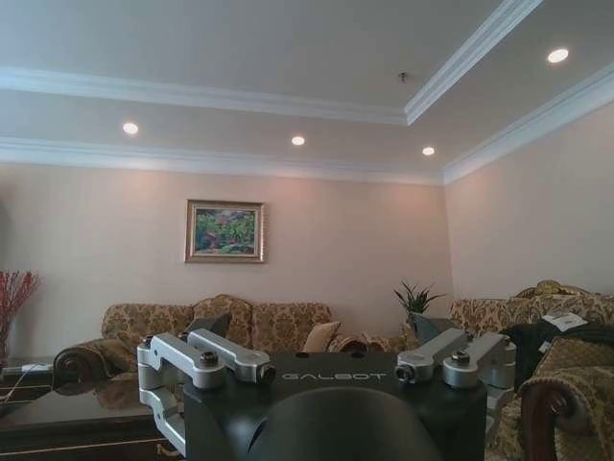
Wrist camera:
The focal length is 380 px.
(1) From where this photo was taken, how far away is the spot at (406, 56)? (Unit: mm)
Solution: 2592 mm
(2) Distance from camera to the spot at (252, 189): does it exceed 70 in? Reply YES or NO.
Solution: YES
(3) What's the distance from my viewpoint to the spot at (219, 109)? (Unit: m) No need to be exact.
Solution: 3.02 m
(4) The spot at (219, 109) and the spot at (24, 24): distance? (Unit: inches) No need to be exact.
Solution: 51 in
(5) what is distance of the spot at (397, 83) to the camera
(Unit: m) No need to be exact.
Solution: 2.93 m
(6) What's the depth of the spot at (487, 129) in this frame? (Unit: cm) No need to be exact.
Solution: 347 cm
